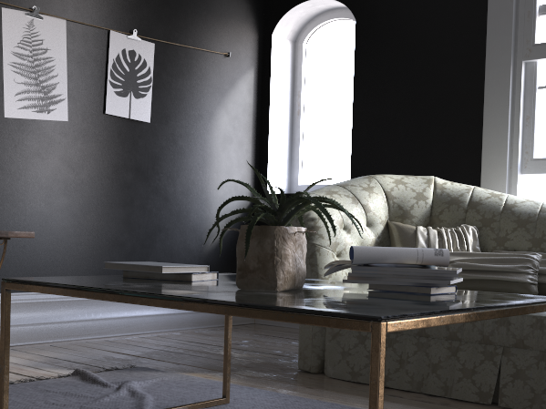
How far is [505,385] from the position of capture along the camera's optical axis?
3.54 m

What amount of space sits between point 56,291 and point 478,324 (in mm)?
2054

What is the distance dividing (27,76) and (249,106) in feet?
6.83

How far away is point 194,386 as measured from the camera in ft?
12.4

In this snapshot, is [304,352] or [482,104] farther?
[482,104]

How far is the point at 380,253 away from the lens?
2.46 metres

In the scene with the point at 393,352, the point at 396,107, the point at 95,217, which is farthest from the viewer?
the point at 396,107

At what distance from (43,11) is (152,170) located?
1326 mm

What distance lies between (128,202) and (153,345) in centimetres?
110

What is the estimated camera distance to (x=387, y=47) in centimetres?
604

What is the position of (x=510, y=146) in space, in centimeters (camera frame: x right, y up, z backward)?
(154, 37, -528)

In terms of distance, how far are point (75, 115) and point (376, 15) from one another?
7.70 feet

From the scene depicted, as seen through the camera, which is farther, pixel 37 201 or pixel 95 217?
pixel 95 217

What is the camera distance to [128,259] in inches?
224

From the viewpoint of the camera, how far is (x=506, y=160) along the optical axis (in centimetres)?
525

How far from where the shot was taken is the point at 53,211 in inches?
206

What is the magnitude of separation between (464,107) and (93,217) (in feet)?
8.67

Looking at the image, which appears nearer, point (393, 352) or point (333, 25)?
point (393, 352)

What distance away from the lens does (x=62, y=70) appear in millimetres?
5287

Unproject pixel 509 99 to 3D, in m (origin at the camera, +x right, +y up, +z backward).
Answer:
(1.52, 0.67, -5.26)

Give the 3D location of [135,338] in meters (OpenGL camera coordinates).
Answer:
(-0.94, -0.92, -5.49)

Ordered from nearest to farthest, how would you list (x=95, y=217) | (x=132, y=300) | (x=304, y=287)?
(x=132, y=300) < (x=304, y=287) < (x=95, y=217)

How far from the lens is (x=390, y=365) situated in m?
3.93
